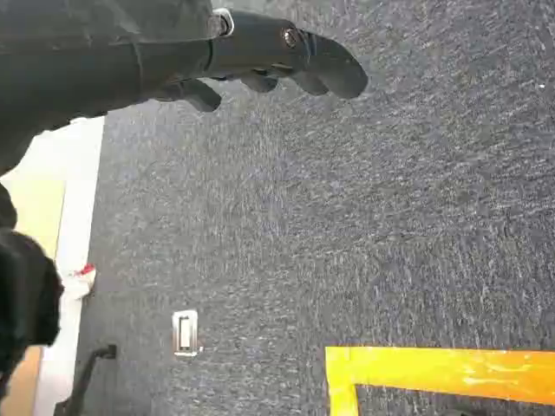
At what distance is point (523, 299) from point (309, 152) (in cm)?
44.9

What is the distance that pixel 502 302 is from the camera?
463 millimetres

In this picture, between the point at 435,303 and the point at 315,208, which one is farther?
the point at 315,208

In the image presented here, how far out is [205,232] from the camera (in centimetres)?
100.0

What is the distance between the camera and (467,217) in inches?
20.04

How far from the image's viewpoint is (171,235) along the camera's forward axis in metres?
1.14

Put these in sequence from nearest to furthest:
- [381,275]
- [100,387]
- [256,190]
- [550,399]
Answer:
[550,399], [381,275], [256,190], [100,387]

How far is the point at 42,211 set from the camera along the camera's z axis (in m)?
1.64

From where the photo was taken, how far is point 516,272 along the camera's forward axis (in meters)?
0.46

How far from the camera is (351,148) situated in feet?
2.22

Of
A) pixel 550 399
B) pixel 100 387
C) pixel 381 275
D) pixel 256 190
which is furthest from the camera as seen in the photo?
pixel 100 387

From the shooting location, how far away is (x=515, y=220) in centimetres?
46.6

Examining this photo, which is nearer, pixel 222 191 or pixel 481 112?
pixel 481 112

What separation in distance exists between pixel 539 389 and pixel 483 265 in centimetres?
15.0

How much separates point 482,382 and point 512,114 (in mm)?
347

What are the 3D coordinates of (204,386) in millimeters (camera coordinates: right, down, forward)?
(-177, 432, 887)

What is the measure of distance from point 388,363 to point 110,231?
130.2 cm

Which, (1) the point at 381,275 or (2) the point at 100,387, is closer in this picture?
(1) the point at 381,275

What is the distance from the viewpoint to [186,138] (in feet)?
3.85

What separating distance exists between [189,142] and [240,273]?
495 mm

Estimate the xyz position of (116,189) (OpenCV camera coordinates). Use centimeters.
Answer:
(-68.0, -7.9, 156.1)

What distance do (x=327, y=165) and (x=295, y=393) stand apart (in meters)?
0.43

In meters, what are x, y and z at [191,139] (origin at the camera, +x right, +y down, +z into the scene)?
(-0.266, -0.213, 1.145)
